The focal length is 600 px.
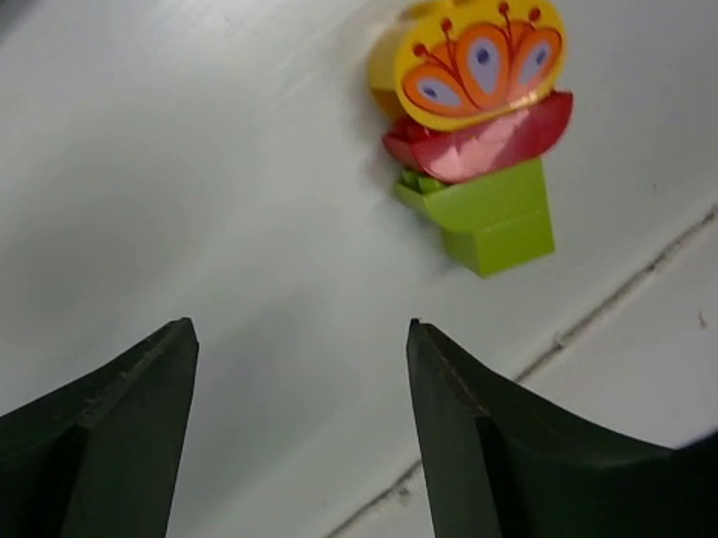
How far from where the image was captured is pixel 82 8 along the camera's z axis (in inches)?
7.44

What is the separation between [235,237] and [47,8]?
99 millimetres

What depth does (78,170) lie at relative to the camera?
0.668ft

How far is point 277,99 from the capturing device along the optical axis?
0.216 meters

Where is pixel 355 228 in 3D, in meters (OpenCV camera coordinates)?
(-0.002, -0.016, 0.239)

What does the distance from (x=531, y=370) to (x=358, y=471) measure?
9.3 cm

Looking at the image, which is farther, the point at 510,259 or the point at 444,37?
the point at 510,259

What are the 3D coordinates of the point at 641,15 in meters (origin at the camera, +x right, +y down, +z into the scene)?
(0.115, -0.103, 0.246)

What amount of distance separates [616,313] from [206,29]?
8.58 inches

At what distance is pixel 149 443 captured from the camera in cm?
10.6

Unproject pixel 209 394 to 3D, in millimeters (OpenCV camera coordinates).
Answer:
(-62, 52, 243)

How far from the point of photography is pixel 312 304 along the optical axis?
0.244 meters

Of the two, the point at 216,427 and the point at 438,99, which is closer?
the point at 438,99

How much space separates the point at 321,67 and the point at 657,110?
0.490 feet

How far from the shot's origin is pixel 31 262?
0.683 feet

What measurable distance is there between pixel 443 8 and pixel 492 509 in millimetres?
168

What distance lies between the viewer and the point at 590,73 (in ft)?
0.811

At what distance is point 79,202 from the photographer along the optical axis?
20.7cm

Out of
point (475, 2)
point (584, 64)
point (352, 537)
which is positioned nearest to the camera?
point (475, 2)

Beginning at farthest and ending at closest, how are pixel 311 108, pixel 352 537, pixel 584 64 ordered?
pixel 352 537 > pixel 584 64 > pixel 311 108

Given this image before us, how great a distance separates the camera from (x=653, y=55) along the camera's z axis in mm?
253

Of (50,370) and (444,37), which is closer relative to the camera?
(444,37)

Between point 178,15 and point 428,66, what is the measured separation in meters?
0.086
